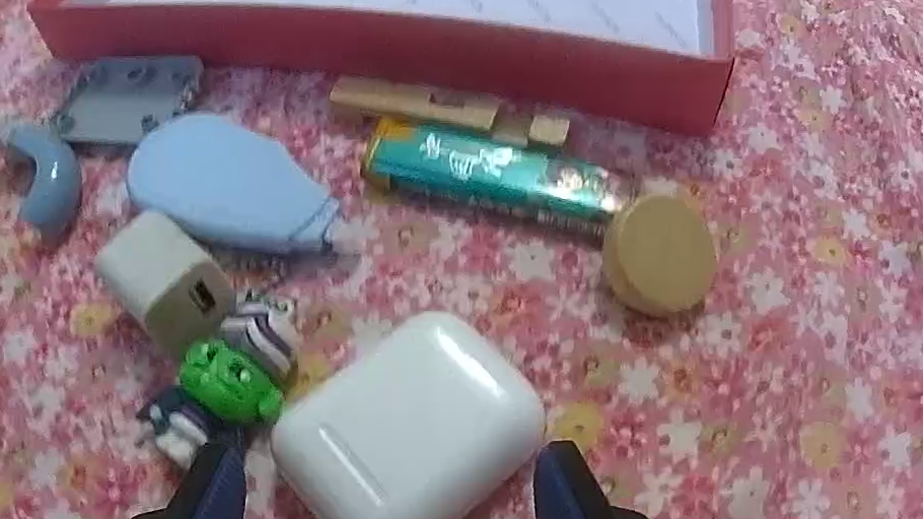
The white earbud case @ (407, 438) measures 5.3 centimeters across.
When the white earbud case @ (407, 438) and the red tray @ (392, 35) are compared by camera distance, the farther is the red tray.
